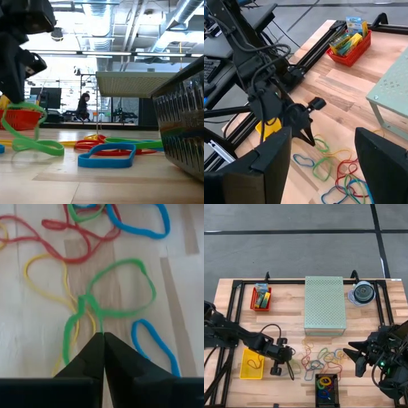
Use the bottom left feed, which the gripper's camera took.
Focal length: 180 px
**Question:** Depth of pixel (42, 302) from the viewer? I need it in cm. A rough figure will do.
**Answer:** 16 centimeters

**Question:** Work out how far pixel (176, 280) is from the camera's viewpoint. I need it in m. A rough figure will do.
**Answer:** 0.18 meters

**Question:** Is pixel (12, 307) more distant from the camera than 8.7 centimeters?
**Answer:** Yes

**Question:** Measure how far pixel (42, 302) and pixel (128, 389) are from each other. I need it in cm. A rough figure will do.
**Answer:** 12 centimeters

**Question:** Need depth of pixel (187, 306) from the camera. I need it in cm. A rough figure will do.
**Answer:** 18 centimeters

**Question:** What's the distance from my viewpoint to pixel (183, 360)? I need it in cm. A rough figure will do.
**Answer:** 17 centimeters

